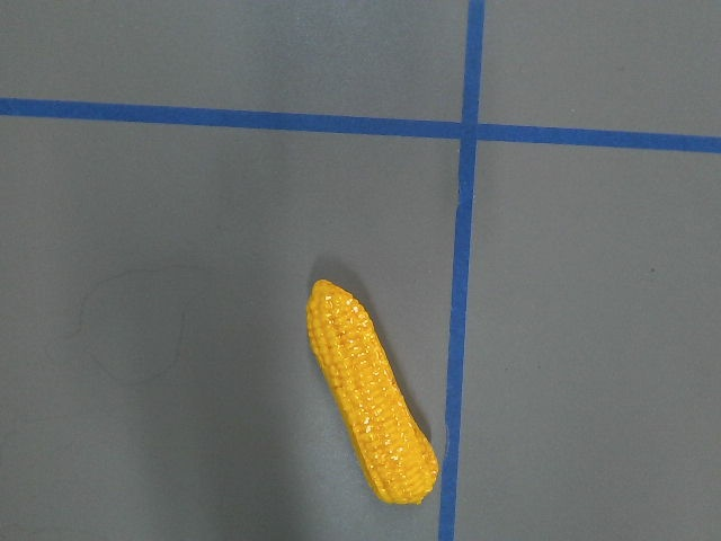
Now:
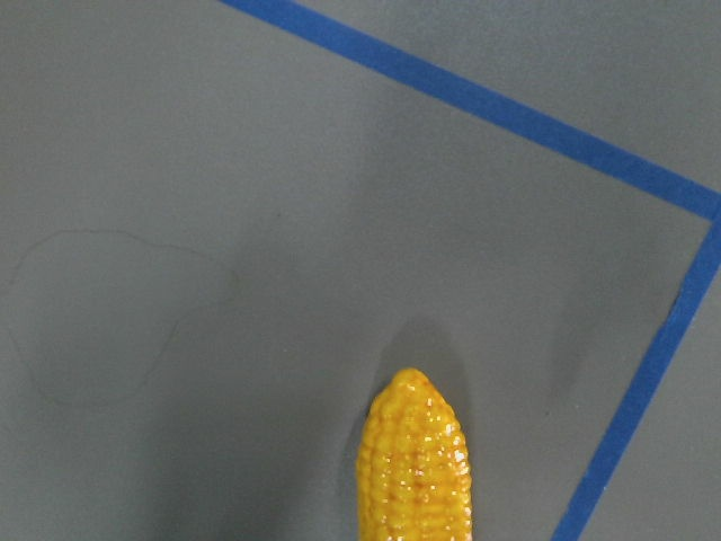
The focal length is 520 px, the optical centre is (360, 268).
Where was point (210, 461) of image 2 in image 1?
[233, 387]
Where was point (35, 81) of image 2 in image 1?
[57, 208]
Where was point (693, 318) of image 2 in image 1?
[471, 196]
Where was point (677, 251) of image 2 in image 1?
[445, 163]
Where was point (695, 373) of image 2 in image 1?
[487, 226]
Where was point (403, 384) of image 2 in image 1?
[317, 288]
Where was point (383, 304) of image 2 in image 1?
[296, 256]
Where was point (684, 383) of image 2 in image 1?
[483, 235]
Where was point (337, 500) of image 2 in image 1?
[316, 382]
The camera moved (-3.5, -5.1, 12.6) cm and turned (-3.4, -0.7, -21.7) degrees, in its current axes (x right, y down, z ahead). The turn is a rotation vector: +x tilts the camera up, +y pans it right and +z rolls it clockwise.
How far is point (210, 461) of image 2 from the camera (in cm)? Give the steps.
Match in image 1: (233, 387)
Lens distortion: small
Without the rotation = (233, 387) rotated by (3.4, 0.7, 21.7) degrees = (212, 302)
Shift in y = 302 - 461 = -159 px
Pixels from centre = 302 - 268 = 34 px
Depth = (focal length × move down - pixels from centre × move ahead) / shift = (520 × (-5.1) - 34 × 12.6) / (-159) = (-2652 - 428.4) / (-159) = -3080.4 / (-159) = 19.4 cm
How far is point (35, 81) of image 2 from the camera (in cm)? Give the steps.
Match in image 1: (57, 208)
Lens distortion: small
Without the rotation = (57, 208) rotated by (3.4, 0.7, 21.7) degrees = (111, 70)
Shift in x = 111 - 35 = 76 px
Pixels from centre = 111 - 360 = -249 px
Depth = (focal length × move right - pixels from centre × move ahead) / shift = (520 × (-3.5) - (-249) × 12.6) / 76 = (-1820 - (-3137.4)) / 76 = 1317.4 / 76 = 17.3 cm
